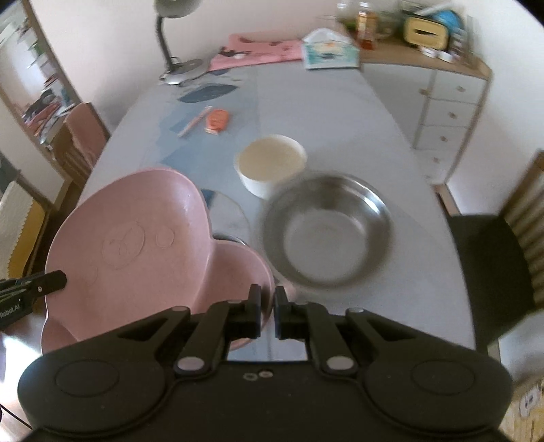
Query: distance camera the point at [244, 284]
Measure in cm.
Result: 15.5 cm or so.
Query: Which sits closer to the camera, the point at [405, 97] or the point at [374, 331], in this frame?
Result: The point at [374, 331] is closer to the camera.
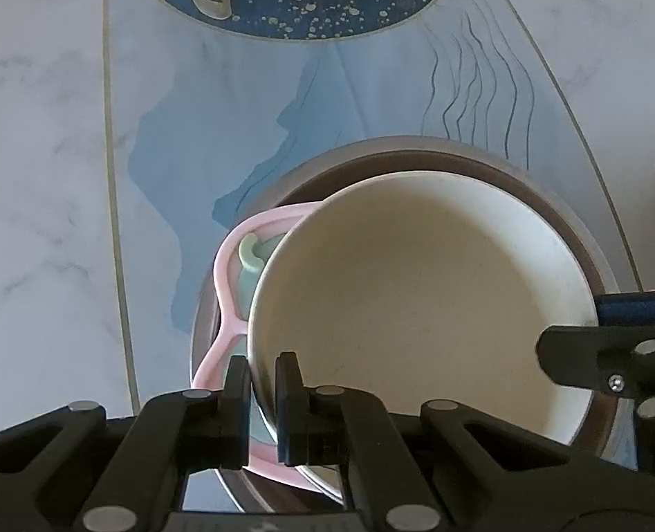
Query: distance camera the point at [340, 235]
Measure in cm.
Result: 17.2 cm or so.
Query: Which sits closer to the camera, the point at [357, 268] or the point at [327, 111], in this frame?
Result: The point at [357, 268] is closer to the camera.
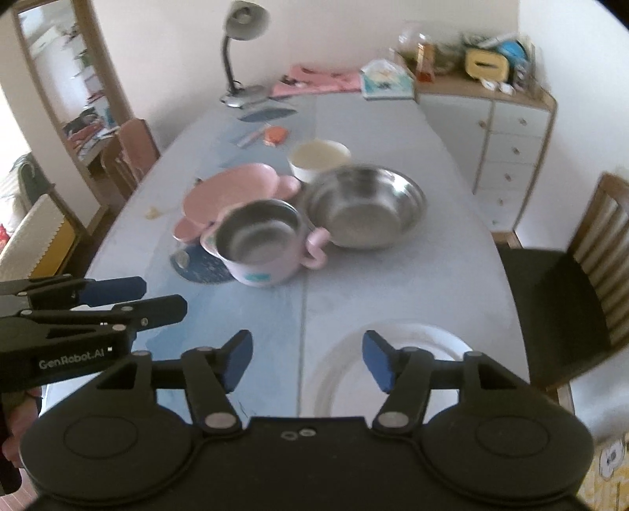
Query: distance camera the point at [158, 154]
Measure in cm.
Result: 128.1 cm or so.
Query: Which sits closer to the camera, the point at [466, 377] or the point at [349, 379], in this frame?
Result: The point at [466, 377] is closer to the camera.
